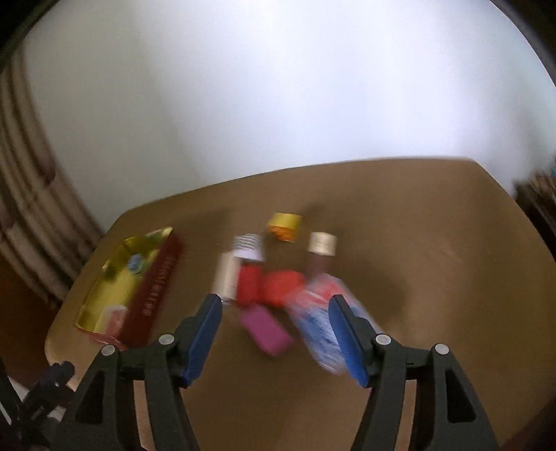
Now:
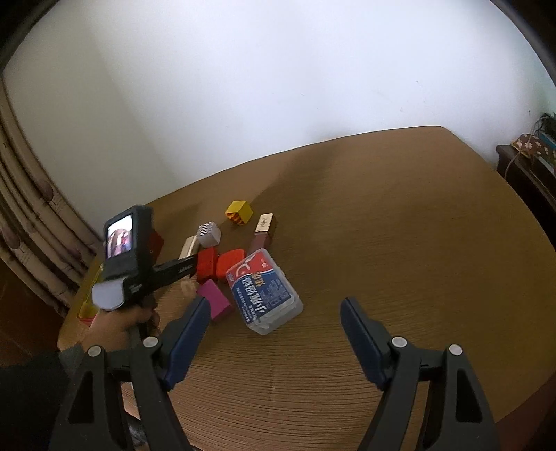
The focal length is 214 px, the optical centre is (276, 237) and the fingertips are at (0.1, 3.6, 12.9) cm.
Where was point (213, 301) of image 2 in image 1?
[265, 331]
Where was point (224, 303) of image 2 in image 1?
[281, 334]
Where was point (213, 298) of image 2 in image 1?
[265, 326]
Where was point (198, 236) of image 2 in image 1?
[238, 249]
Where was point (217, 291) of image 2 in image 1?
[268, 319]
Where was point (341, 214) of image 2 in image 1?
[401, 242]
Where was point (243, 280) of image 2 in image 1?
[308, 309]
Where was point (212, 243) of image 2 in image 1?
[255, 260]
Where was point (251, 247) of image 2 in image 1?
[308, 270]
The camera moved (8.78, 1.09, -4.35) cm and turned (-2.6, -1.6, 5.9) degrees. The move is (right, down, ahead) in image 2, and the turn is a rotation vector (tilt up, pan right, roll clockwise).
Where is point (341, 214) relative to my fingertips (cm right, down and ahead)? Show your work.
In image 1: (401, 242)
Lens distortion: too large to triangulate
Depth ≈ 30.6 cm
Right of the camera ≈ 9.8 cm
Down from the camera ≈ -3.4 cm
Offset = (right, down, depth) - fingertips = (9.8, -3.4, 30.6) - (0.1, 3.6, 12.9) = (9.7, -7.0, 17.7) cm
Between the fingers? no
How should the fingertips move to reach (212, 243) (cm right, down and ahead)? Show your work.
In image 1: (255, 260)
Lens distortion: small
Corrected for the turn = (255, 260) rotated by (2.6, 1.6, -5.9) degrees = (263, 252)
Shift in x = 263 - 212 = 51 px
Pixels from centre = 263 - 276 = -13 px
Depth = (focal length × move right - pixels from centre × move ahead) / shift = (214 × 8.78 - (-13) × (-4.35)) / 51 = (1878.92 - 56.55) / 51 = 1822.37 / 51 = 35.7 cm
Right of the camera ≈ -11.0 cm
Down from the camera ≈ 1.1 cm
Offset = (right, down, depth) - fingertips = (-11.0, 1.1, 35.7) - (0.1, 3.6, 12.9) = (-11.1, -2.5, 22.8) cm
Between the fingers? no
